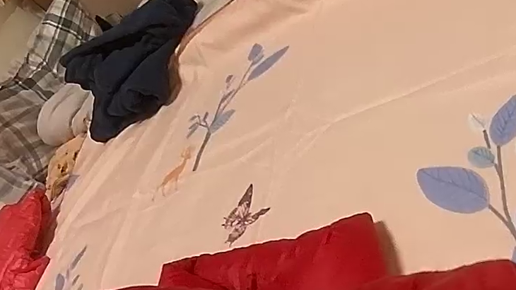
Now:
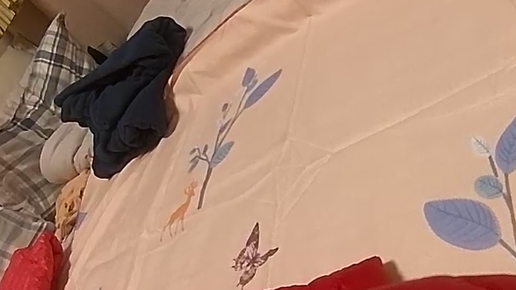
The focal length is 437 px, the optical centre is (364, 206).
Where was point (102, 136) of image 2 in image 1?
[103, 98]
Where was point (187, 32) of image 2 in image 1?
[198, 6]
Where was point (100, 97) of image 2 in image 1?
[105, 60]
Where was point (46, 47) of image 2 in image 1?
[55, 10]
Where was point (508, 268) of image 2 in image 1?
[495, 231]
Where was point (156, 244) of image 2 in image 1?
[147, 204]
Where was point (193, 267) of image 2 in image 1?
[182, 225]
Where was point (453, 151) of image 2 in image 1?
[449, 124]
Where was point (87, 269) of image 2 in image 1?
[74, 228]
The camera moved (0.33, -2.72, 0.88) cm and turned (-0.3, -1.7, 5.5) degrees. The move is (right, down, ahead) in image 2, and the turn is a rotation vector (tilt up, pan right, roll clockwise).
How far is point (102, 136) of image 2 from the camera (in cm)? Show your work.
Match in image 1: (103, 98)
Lens distortion: too large to triangulate
Depth ≈ 69.3 cm
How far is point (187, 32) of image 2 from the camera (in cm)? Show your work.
Match in image 1: (198, 6)
Lens distortion: too large to triangulate
Depth ≈ 75.2 cm
